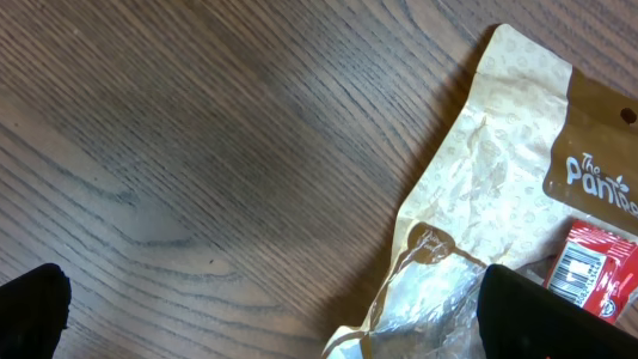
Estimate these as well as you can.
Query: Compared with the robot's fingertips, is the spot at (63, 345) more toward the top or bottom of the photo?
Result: Bottom
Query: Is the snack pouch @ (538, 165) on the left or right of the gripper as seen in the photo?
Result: Right
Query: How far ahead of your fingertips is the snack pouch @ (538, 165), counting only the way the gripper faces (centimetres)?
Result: 7.8 cm
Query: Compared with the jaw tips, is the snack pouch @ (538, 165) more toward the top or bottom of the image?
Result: Top
